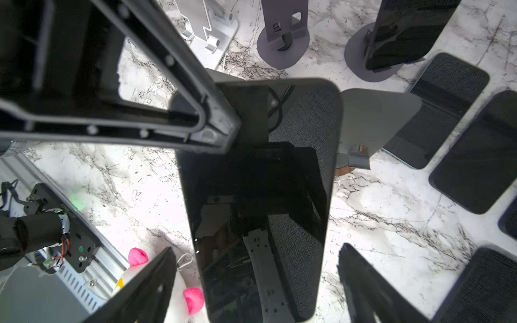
As far as I can tell, the black phone at column 451, row 83 is 0.244 meters from the camera.
To line the gripper up with the black phone at column 451, row 83, it needs to move 0.275 meters right.
Relative to the jaws, the side-to-side position of the grey stand at column 280, row 23 is 0.044 meters right.
Looking through the camera, the grey stand at column 280, row 23 is about 0.243 meters away.
Seen from the hand camera, aiming at the black phone at column 451, row 83 calls for a shift up.
